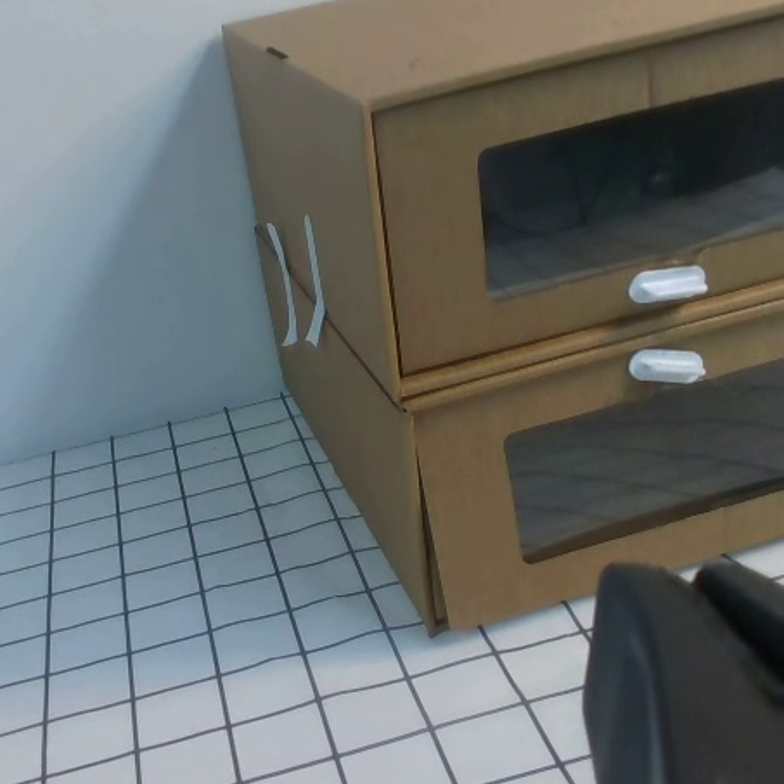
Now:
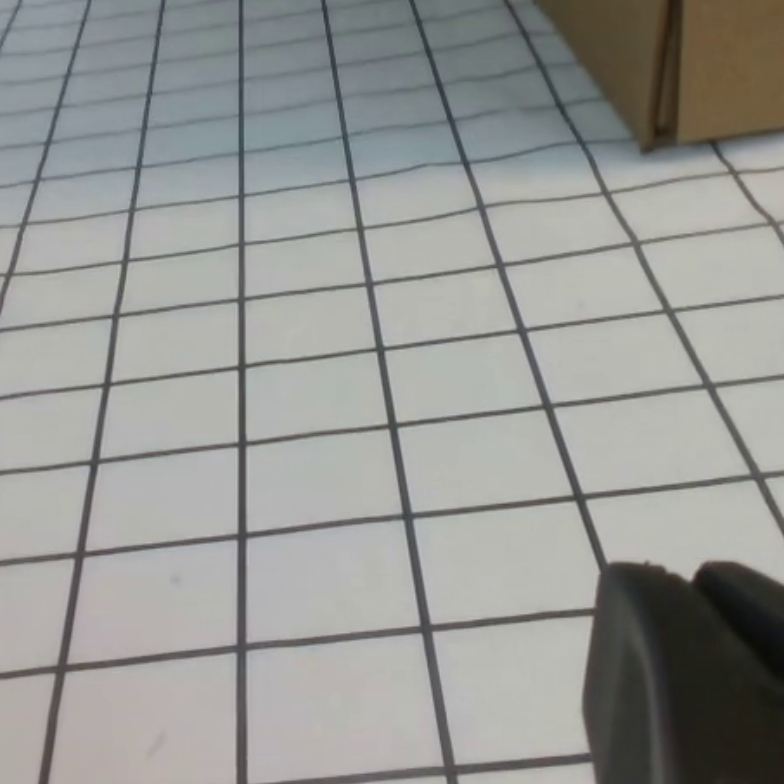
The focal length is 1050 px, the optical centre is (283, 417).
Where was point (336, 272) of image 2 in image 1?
[213, 773]
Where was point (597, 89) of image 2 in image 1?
[394, 574]
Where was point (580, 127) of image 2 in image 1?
[384, 612]
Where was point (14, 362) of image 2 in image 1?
out of view
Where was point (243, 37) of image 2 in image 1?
[121, 530]
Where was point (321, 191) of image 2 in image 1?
[194, 689]
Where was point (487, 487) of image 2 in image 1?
out of view
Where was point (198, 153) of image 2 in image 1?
[94, 656]
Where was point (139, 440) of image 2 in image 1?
out of view
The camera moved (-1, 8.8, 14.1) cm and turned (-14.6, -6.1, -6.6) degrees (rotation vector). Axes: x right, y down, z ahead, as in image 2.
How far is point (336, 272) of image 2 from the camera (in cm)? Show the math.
In image 1: (213, 773)
Lens distortion: small
Corrected for the turn = (213, 773) rotated by (14.6, 6.1, 6.6) degrees = (303, 489)
Parallax in y = 489 − 272 = 217 px
Pixels from centre = 489 − 417 = 72 px
Depth = (focal length × move down − pixels from centre × move ahead) ÷ parallax = (1050 × 8.8 − 72 × 14.1) ÷ 217 = (9240 − 1015.2) ÷ 217 = 8224.8 ÷ 217 = 37.9 cm
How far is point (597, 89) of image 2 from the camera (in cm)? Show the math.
In image 1: (394, 574)
Lens distortion: small
Corrected for the turn = (394, 574) rotated by (14.6, 6.1, 6.6) degrees = (504, 324)
Parallax in y = 324 − 89 = 235 px
Pixels from centre = 324 − 417 = -93 px
Depth = (focal length × move down − pixels from centre × move ahead) ÷ parallax = (1050 × 8.8 − (-93) × 14.1) ÷ 235 = (9240 − (-1311.3)) ÷ 235 = 10551.3 ÷ 235 = 44.9 cm
